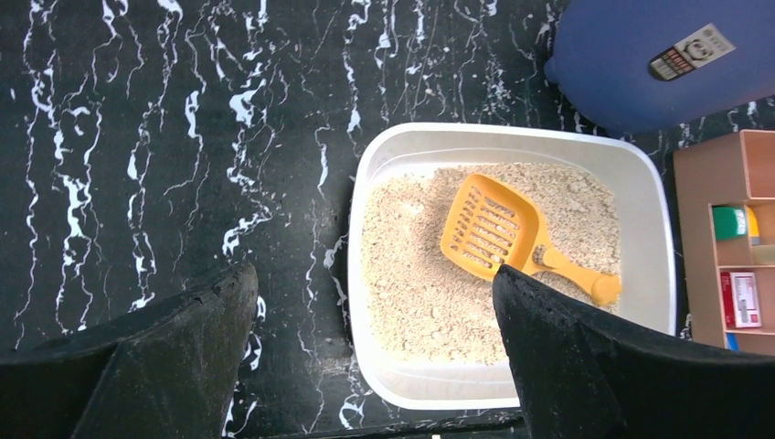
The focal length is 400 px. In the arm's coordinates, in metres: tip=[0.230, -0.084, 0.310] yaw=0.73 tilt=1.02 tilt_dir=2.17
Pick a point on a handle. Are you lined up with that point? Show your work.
Handle: at (601, 285)
Spot straight below the gripper: (320, 273)
Error right in the image ≈ 0.323 m
Error up in the image ≈ -0.013 m
Image right, in the arm's axes = (cos(yaw), sin(yaw)) = (cos(0.73), sin(0.73)) = (0.745, 0.667)
Image up, in the arm's axes = (-sin(yaw), cos(yaw)) = (-0.667, 0.745)
Move = error right × image right + error up × image up = 0.323 × (0.745, 0.667) + (-0.013) × (-0.667, 0.745) = (0.249, 0.206) m
Target = tip + move = (0.230, -0.084) + (0.249, 0.206) = (0.479, 0.122) m
Distance to move = √(0.249² + 0.206²) = 0.323 m
Lined up (within 0.02 m)? 0.323 ≥ 0.02, so no
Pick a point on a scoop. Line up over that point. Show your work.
Scoop: at (496, 233)
Spot straight below the gripper: (320, 273)
Error right in the image ≈ 0.200 m
Error up in the image ≈ 0.046 m
Image right, in the arm's axes = (cos(yaw), sin(yaw)) = (cos(0.73), sin(0.73)) = (0.745, 0.667)
Image up, in the arm's axes = (-sin(yaw), cos(yaw)) = (-0.667, 0.745)
Move = error right × image right + error up × image up = 0.200 × (0.745, 0.667) + 0.046 × (-0.667, 0.745) = (0.118, 0.168) m
Target = tip + move = (0.230, -0.084) + (0.118, 0.168) = (0.348, 0.084) m
Distance to move = √(0.118² + 0.168²) = 0.205 m
Already lined up (within 0.02 m)? 0.205 ≥ 0.02, so no
